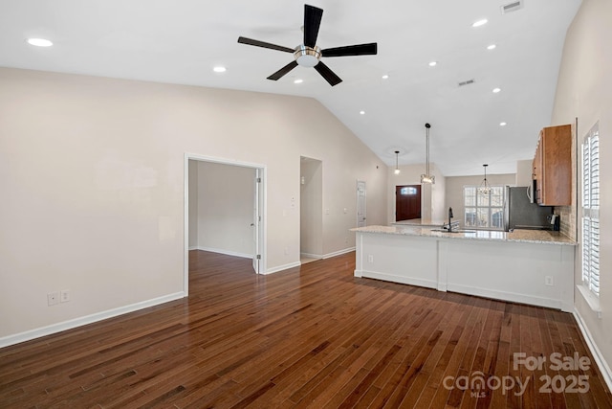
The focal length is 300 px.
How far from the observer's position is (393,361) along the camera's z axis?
2.54 metres

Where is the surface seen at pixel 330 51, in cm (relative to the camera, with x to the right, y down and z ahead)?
(23, -144, 286)

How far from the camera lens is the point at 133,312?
3.68 meters

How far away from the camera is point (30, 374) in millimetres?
2396

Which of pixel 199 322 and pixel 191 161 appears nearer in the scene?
pixel 199 322

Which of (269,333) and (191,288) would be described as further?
(191,288)

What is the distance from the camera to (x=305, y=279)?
5211 millimetres

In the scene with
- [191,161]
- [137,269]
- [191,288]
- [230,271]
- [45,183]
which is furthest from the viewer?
[191,161]

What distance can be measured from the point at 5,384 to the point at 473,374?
3.53 metres

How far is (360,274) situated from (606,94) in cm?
388

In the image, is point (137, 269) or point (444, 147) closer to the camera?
point (137, 269)

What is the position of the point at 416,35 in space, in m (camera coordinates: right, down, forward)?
(1.33, -2.02, 3.64)

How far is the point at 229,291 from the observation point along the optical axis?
14.8 feet

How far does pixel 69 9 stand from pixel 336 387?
3329 millimetres

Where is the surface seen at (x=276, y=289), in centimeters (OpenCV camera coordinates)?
(-44, 129, 460)

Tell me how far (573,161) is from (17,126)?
19.0 feet

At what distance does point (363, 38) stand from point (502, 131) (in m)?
5.30

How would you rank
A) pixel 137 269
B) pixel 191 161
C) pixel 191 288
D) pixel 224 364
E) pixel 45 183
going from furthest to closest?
pixel 191 161, pixel 191 288, pixel 137 269, pixel 45 183, pixel 224 364

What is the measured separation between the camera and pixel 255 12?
273 centimetres

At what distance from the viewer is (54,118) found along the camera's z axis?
10.2 ft

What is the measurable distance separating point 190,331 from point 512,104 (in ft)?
22.3

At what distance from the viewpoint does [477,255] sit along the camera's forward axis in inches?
166

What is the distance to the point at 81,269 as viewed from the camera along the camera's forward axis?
131 inches
